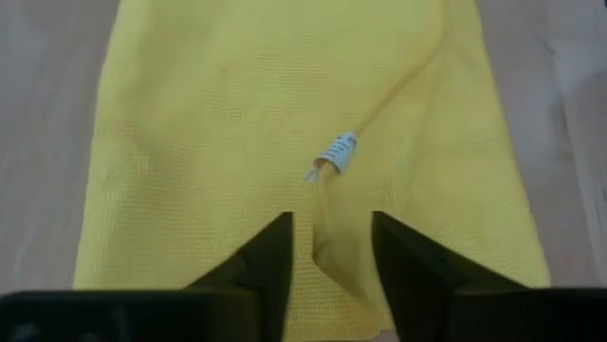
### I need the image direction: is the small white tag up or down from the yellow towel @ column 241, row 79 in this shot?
Down

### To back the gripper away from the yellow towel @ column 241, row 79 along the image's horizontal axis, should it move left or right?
Right

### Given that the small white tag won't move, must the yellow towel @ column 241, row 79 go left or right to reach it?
Right

